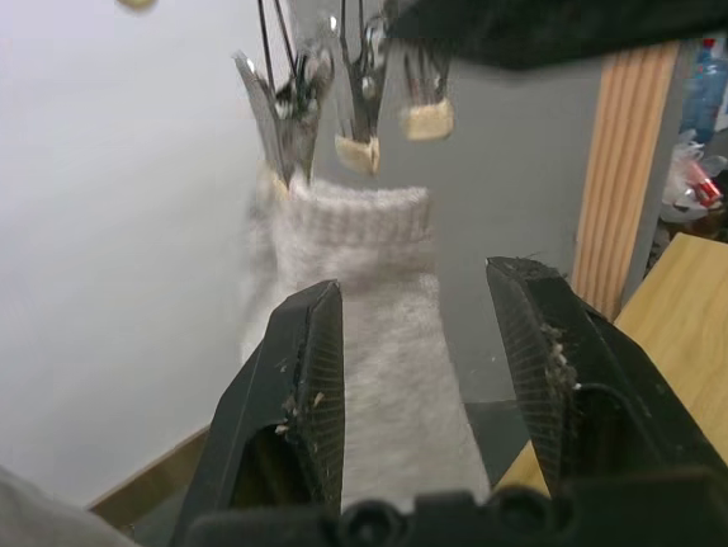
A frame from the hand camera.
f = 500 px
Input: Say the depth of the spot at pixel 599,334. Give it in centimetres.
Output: That's 7.2 cm.
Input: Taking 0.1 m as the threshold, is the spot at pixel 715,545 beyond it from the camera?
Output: No
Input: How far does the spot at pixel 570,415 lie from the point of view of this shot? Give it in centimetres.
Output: That's 6.7 cm.
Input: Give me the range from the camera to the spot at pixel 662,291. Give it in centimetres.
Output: 40.3 cm.
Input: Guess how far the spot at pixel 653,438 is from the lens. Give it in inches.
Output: Around 2.5 in.
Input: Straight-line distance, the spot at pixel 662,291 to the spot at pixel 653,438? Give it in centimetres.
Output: Approximately 40.0 cm.
